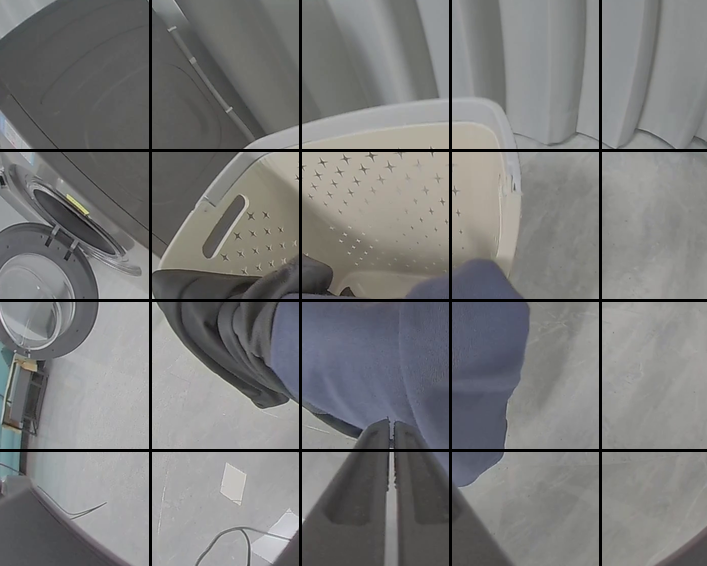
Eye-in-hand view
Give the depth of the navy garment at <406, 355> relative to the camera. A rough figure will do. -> 110mm.
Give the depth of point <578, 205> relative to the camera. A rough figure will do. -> 468mm.
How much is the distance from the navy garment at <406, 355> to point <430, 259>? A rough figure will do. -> 394mm.
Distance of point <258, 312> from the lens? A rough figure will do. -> 190mm.
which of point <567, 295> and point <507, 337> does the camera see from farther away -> Point <567, 295>.
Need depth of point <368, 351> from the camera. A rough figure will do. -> 120mm.
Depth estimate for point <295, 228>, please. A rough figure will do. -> 478mm.
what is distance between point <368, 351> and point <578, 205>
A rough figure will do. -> 657mm.
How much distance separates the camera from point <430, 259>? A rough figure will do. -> 476mm.
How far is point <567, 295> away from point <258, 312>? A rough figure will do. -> 513mm.
